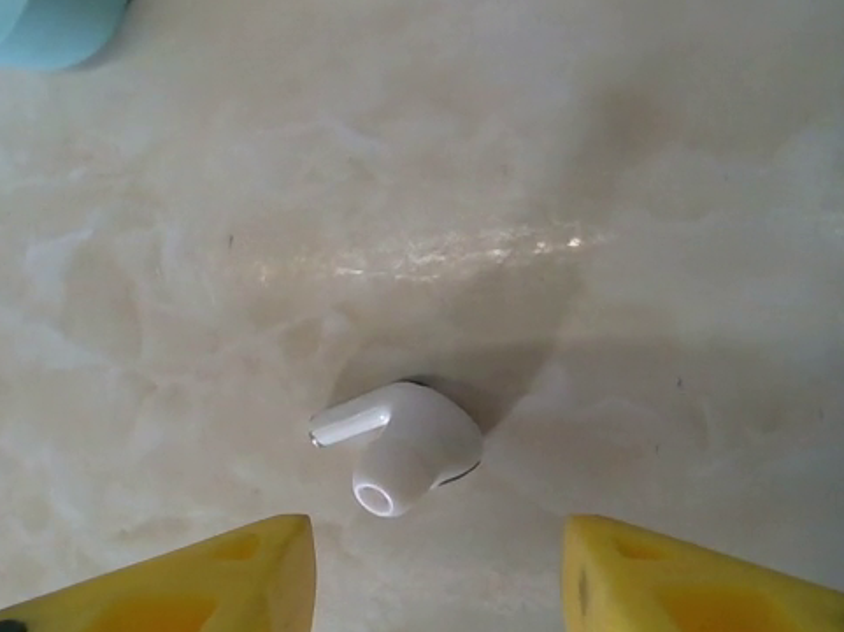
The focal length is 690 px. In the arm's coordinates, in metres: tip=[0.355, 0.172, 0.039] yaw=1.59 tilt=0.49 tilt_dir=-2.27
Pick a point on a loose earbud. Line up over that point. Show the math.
Loose earbud: pixel (399, 448)
Spot straight below the gripper: (498, 471)
Offset right in the image: about -0.012 m
Offset up in the image: about 0.007 m
Image right, in the arm's axes = (cos(yaw), sin(yaw)) = (cos(1.59), sin(1.59)) = (-0.019, 1.000)
Image up, in the arm's axes = (-sin(yaw), cos(yaw)) = (-1.000, -0.019)
Move = offset right * image right + offset up * image up = -0.012 * (-0.019, 1.000) + 0.007 * (-1.000, -0.019) = (-0.007, -0.012) m
New position = tip + move = (0.355, 0.172) + (-0.007, -0.012) = (0.348, 0.160) m
Length of the move = sqrt((-0.007)^2 + (-0.012)^2) = 0.014 m
Lined up to begin with (within 0.02 m)? 0.014 < 0.02, so yes
